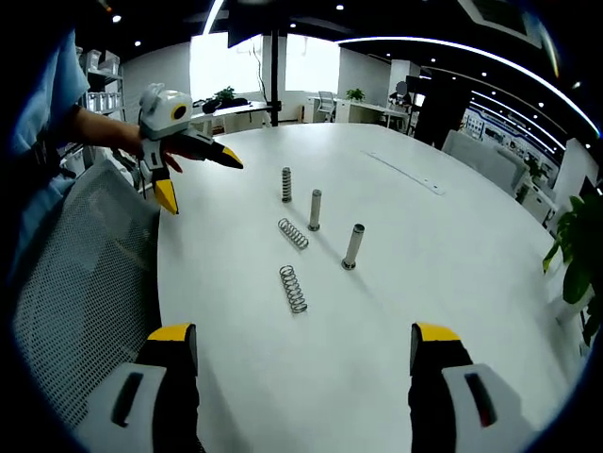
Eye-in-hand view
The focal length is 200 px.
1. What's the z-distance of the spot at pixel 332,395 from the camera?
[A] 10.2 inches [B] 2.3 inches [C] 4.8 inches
C
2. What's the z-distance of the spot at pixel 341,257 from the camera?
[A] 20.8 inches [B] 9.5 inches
B
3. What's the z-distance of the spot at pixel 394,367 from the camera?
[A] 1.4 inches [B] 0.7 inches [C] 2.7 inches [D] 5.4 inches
D
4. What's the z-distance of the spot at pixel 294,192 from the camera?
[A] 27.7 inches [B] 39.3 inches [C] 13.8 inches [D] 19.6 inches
C
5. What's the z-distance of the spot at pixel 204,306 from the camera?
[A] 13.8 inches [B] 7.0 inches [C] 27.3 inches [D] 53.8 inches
B
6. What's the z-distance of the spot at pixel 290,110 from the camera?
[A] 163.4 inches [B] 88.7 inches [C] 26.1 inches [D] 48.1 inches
A
